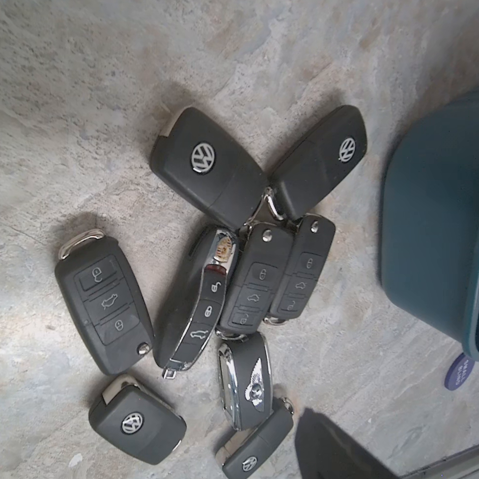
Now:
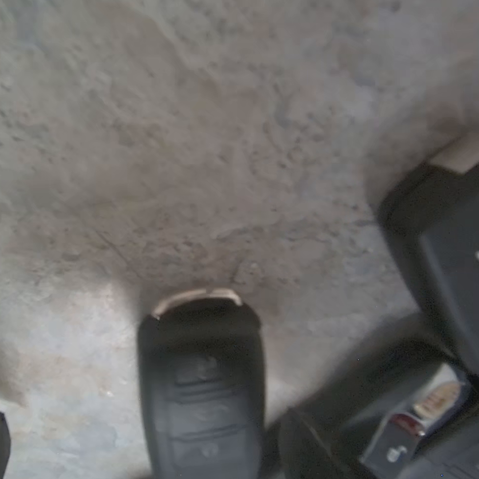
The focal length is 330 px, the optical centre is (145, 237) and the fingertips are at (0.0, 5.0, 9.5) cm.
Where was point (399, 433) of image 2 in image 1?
[212, 275]
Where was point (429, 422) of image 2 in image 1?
[226, 264]
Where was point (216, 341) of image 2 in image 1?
[96, 257]
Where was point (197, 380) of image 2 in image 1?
[94, 283]
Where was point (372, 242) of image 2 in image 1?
[158, 181]
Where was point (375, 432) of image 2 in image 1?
[200, 279]
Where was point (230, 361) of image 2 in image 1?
[108, 266]
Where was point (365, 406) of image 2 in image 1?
[192, 268]
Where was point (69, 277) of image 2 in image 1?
[2, 259]
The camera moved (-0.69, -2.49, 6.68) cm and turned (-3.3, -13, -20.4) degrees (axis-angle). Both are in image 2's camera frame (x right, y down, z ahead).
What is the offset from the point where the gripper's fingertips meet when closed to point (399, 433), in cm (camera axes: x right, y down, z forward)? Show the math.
Match in image 1: (212, 275)
Lens distortion: small
Corrected for the turn = (212, 275) rotated by (3.3, 13, 20.4) degrees = (277, 294)
Shift in y = 294 - 433 = -139 px
Pixels from centre = 294 - 237 = 57 px
Depth = (focal length · move down - pixels from centre · move ahead) / shift = (330 · (-2.49) - 57 · 6.68) / (-139) = (-821.7 - 380.76) / (-139) = -1202.46 / (-139) = 8.7 cm
Right of the camera ≈ 6.8 cm
Down from the camera ≈ 4.8 cm
Offset = (right, down, depth) - fingertips = (6.8, 4.8, 8.7) - (0.0, 5.0, 9.5) = (6.8, -0.2, -0.8) cm
Between the fingers? no
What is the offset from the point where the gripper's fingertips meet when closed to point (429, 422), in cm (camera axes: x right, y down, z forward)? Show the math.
Match in image 1: (226, 264)
Lens distortion: small
Corrected for the turn = (226, 264) rotated by (3.3, 13, 20.4) degrees = (296, 289)
Shift in x = 296 - 429 = -133 px
Pixels from centre = 296 - 145 = 151 px
Depth = (focal length · move right - pixels from centre · move ahead) / shift = (330 · (-0.69) - 151 · 6.68) / (-133) = (-227.7 - 1008.68) / (-133) = -1236.38 / (-133) = 9.3 cm
Right of the camera ≈ 8.1 cm
Down from the camera ≈ 4.9 cm
Offset = (right, down, depth) - fingertips = (8.1, 4.9, 9.3) - (0.0, 5.0, 9.5) = (8.1, -0.1, -0.2) cm
Between the fingers? no
